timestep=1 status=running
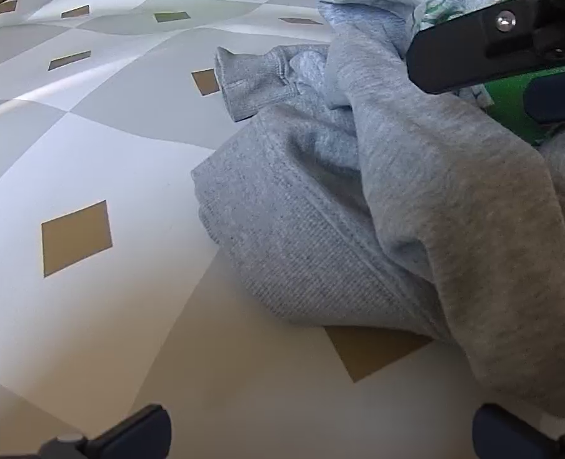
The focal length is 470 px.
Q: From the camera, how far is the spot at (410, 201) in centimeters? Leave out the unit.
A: 14.5
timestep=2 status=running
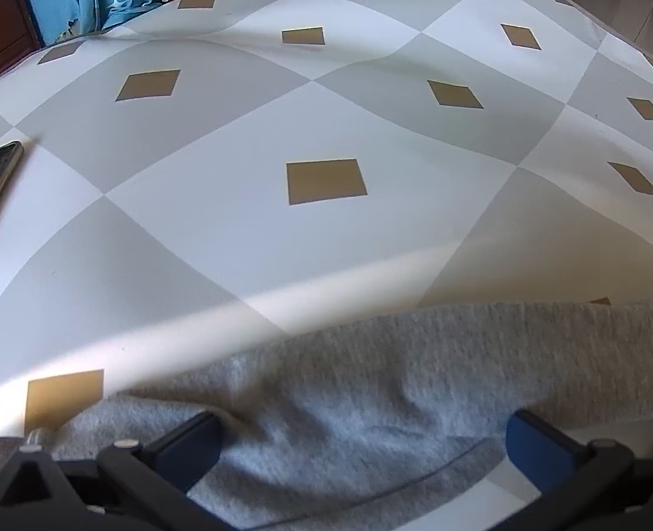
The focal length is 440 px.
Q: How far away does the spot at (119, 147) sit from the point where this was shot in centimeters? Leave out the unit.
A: 25.7
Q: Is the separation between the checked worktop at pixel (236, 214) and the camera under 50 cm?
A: yes
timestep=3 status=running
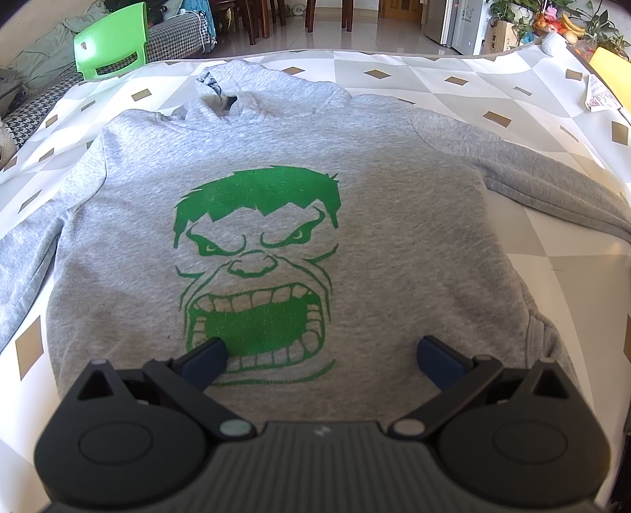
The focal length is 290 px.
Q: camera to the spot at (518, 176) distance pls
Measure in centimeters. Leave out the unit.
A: 22.5
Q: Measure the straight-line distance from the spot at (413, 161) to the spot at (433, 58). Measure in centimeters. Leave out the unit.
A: 59.7
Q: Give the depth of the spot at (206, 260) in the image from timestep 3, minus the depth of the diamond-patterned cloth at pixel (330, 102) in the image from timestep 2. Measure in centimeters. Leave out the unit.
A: -13.8
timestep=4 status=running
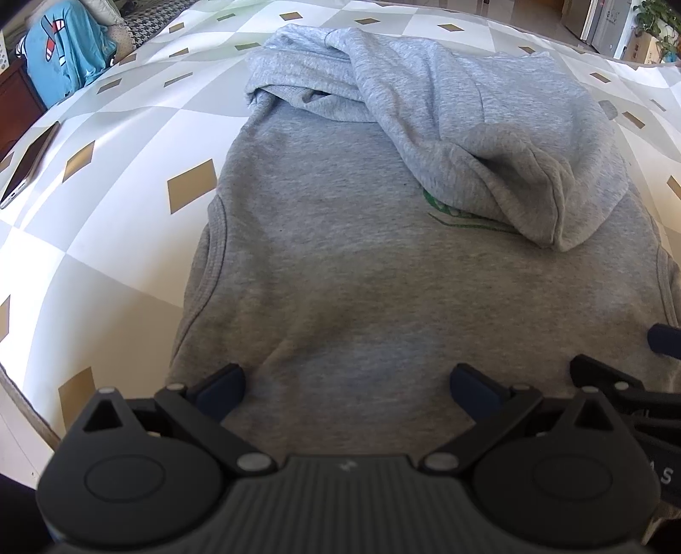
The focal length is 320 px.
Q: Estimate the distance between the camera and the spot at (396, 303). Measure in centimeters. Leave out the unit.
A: 16.2
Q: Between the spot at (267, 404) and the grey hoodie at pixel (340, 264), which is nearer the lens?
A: spot at (267, 404)
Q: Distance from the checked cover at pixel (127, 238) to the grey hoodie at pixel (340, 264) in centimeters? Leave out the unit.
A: 16.9
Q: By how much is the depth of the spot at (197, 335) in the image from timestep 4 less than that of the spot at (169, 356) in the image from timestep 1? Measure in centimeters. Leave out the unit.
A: 5.1
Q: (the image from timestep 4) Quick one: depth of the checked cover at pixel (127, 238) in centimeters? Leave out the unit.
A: 19.8
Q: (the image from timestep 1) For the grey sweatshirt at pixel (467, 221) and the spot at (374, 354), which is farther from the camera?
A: spot at (374, 354)
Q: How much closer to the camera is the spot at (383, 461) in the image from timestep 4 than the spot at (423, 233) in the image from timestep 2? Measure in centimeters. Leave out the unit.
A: 16.3
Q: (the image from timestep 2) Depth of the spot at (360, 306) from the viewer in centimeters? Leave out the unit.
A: 19.7
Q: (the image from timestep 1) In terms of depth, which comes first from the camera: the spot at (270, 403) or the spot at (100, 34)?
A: spot at (270, 403)
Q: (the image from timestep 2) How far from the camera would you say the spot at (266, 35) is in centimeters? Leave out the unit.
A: 42.4
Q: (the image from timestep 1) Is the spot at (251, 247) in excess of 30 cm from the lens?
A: no
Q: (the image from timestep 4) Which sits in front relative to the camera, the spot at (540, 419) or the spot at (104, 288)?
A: spot at (540, 419)
